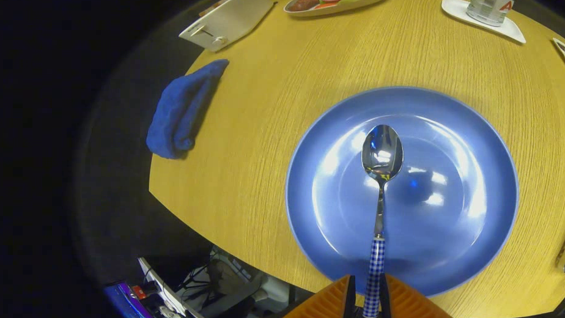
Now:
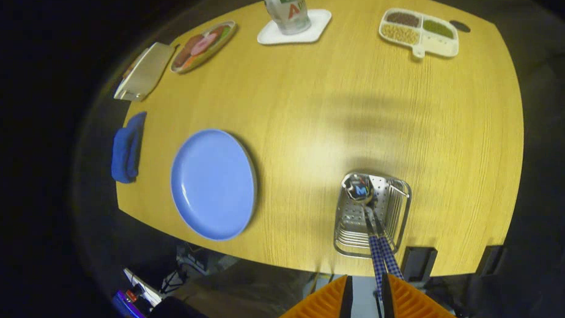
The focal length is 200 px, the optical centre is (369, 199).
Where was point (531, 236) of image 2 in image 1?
out of view
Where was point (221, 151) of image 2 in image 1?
[429, 133]
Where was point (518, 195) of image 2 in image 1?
out of view
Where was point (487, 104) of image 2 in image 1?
out of view
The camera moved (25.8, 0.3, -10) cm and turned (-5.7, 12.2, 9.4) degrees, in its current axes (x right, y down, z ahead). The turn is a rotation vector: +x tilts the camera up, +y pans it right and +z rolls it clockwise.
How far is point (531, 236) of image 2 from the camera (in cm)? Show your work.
Same point in image 1: out of view, so can't triangulate
Estimated depth ≈ 27.5 cm
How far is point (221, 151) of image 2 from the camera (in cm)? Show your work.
Same point in image 1: (429, 133)
Lens distortion: too large to triangulate
Estimated depth ≈ 26.6 cm
